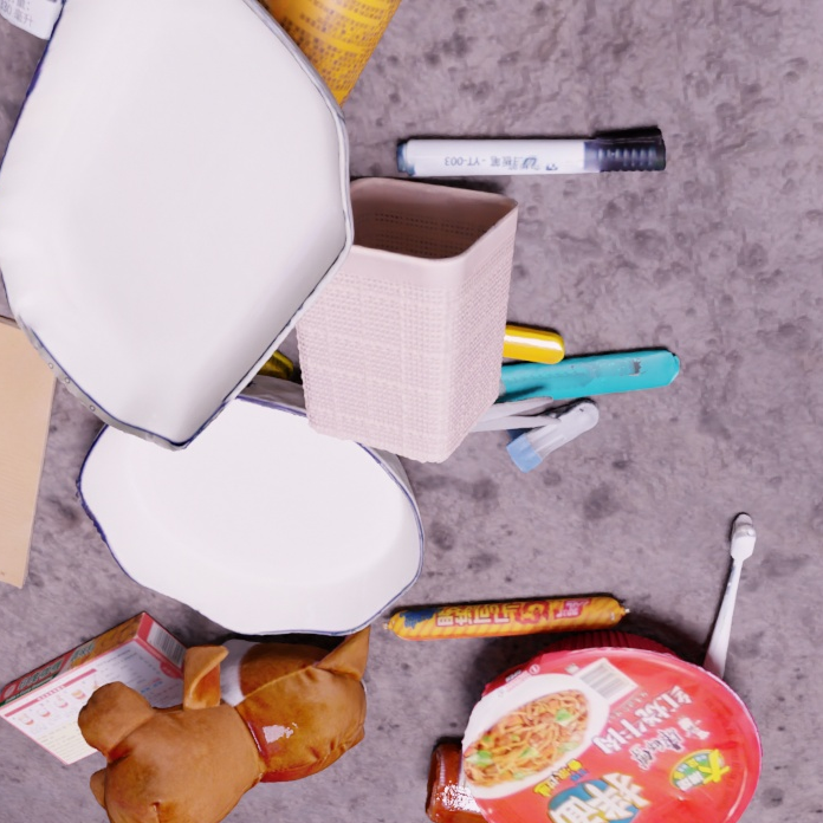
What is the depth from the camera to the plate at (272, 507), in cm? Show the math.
Opposite edges: (82, 505), (417, 505)
True size across the view: about 20.0 cm
Apparent size = 417 - 82 = 335 px
Focal length: about 1090 px
Distance = focal length * true size / apparent size = 1090 * 20.0 / 335 = 65.1 cm
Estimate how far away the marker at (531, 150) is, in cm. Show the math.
Opposite edges: (395, 160), (665, 148)
True size across the view: about 13.1 cm
Apparent size = sqrt((665 - 395)^2 + (160 - 148)^2) = 270 px
Distance = focal length * true size / apparent size = 1090 * 13.1 / 270 = 52.9 cm
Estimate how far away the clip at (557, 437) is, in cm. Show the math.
Opposite edges: (511, 460), (595, 402)
True size across the view: about 5.9 cm
Apparent size = sqrt((595 - 511)^2 + (460 - 402)^2) = 102 px
Distance = focal length * true size / apparent size = 1090 * 5.9 / 102 = 63.0 cm
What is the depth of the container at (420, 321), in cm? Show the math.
Opposite edges: (405, 179), (405, 458)
True size across the view: about 13.7 cm
Apparent size = 458 - 179 = 279 px
Distance = focal length * true size / apparent size = 1090 * 13.7 / 279 = 53.5 cm
